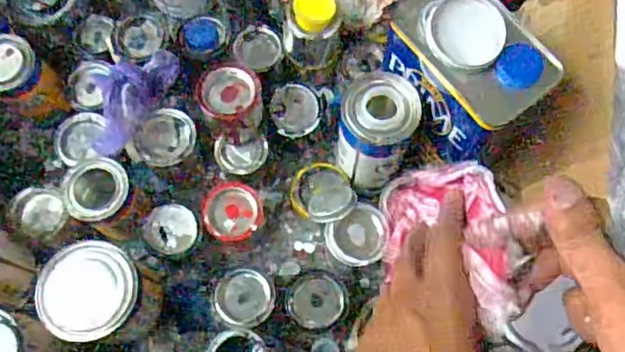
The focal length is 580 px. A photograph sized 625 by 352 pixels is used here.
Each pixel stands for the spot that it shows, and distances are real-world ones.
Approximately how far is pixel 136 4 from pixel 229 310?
407 mm

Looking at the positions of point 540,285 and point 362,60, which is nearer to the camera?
point 540,285

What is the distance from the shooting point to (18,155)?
0.69 metres

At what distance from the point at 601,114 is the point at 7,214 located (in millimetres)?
701

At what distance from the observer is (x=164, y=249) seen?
0.68 metres

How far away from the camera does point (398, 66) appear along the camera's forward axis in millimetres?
639

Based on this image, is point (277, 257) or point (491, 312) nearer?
point (491, 312)

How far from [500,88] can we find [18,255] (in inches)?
22.20

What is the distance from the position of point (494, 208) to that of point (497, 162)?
0.23 meters

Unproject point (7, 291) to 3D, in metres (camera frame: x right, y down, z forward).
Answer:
(-0.338, 0.128, 0.647)

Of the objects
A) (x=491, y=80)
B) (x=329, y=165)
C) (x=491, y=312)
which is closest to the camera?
(x=491, y=312)

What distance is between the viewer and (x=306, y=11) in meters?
0.69

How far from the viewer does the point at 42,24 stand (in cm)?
70.6

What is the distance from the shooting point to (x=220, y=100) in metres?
0.67

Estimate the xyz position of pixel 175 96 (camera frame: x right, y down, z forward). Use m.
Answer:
(-0.175, -0.102, 0.745)

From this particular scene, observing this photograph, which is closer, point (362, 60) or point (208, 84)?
point (208, 84)

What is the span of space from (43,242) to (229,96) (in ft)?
0.95

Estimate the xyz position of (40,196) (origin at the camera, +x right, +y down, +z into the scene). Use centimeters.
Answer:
(-33.1, 2.5, 71.2)

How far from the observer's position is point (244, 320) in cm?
66.3

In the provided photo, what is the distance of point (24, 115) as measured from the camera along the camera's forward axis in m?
0.70

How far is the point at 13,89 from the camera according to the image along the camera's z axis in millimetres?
688

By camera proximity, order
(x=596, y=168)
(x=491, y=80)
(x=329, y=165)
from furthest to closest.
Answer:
(x=329, y=165)
(x=596, y=168)
(x=491, y=80)

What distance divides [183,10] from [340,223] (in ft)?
1.16
